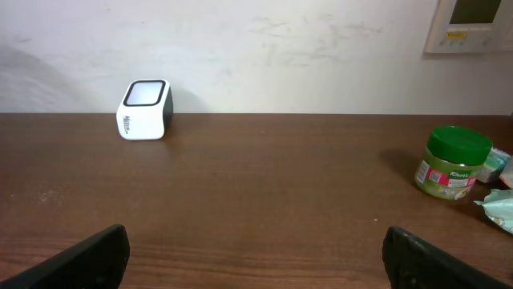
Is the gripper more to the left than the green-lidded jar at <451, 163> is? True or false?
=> True.
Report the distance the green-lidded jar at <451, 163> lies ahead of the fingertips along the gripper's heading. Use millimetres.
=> The green-lidded jar at <451, 163>: 218 mm.
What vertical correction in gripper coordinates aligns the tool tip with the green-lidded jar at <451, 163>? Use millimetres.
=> Move the gripper 88 mm down.
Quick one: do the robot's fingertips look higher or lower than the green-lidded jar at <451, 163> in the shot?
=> In the shot, the robot's fingertips appear lower than the green-lidded jar at <451, 163>.
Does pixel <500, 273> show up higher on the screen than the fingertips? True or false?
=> False.
